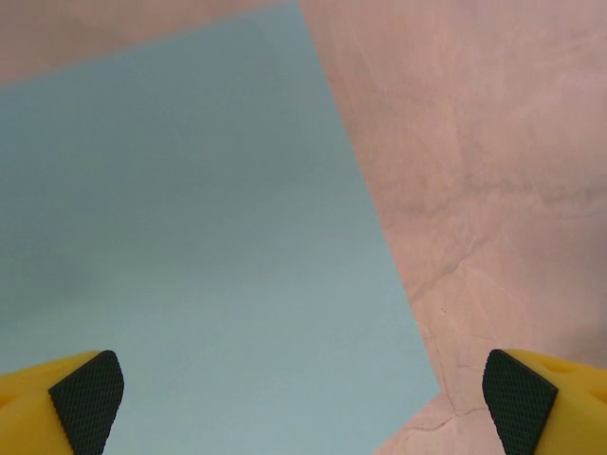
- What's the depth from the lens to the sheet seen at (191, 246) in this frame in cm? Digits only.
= 12.7
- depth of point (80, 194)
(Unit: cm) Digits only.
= 11.1
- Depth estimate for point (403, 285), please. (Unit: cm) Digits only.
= 17.1
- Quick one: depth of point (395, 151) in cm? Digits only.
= 16.2
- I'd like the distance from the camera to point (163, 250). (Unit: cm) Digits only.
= 12.3
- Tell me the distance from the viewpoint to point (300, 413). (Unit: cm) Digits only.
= 15.3
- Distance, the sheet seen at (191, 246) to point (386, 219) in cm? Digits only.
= 8.4
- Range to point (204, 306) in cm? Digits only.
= 13.1
